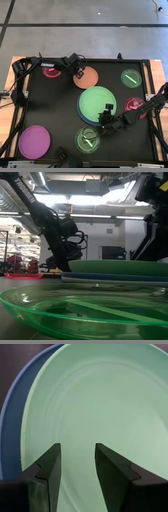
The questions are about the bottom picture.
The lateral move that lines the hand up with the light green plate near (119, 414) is 5.9 cm right.
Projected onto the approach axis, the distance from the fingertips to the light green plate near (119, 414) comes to 8.7 cm.
